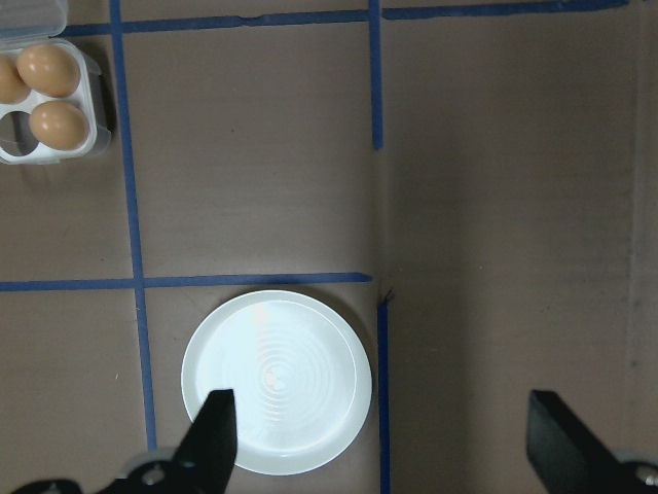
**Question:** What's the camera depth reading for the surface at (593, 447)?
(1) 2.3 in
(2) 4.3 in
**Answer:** 2

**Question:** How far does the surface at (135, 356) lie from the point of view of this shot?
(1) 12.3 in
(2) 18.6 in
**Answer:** 2

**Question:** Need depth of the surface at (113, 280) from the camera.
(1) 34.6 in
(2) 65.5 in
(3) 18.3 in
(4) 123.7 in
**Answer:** 3

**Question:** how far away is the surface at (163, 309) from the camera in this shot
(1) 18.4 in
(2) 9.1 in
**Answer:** 1

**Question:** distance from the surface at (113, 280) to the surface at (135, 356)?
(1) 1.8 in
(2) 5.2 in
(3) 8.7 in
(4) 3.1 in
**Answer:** 4

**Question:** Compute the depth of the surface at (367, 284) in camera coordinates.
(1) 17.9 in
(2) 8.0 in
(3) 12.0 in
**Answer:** 1

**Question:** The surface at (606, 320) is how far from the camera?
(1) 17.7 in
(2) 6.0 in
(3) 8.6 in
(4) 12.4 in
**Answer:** 1

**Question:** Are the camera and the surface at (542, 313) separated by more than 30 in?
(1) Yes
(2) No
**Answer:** 2

